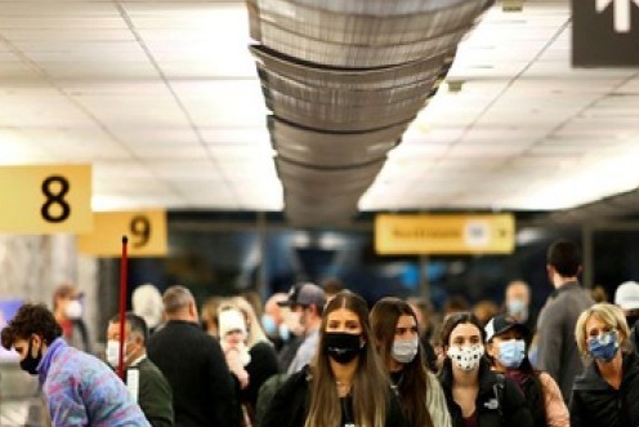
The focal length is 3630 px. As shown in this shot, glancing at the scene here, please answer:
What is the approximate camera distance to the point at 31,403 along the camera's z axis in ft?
120

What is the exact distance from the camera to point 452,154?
127 ft

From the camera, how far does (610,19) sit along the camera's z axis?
42.9 ft

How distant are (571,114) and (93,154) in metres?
8.51

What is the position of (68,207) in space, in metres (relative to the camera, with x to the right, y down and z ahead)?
(-2.38, -0.06, 34.66)

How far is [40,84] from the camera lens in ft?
85.3

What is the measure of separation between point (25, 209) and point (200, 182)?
1219 centimetres

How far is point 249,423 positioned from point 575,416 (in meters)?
7.05

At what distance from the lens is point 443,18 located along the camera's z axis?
46.7ft

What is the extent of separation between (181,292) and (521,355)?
3899 millimetres

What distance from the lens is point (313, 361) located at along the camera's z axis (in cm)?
1375

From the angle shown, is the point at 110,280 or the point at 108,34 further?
the point at 110,280

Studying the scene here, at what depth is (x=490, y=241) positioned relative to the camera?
189 ft

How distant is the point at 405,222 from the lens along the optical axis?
5757 centimetres

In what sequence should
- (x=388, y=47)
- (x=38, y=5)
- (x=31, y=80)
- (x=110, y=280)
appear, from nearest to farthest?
(x=388, y=47) → (x=38, y=5) → (x=31, y=80) → (x=110, y=280)

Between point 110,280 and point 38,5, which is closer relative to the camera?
point 38,5

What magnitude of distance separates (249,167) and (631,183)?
281 inches

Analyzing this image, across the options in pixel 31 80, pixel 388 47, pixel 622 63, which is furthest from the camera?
pixel 31 80

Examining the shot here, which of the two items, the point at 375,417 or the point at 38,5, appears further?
the point at 38,5

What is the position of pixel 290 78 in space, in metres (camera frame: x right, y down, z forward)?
(-0.15, -0.69, 18.58)

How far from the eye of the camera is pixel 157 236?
51.1 metres

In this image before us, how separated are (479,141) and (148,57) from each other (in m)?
12.5

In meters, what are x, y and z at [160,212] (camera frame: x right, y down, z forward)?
(-2.24, -0.02, 51.17)
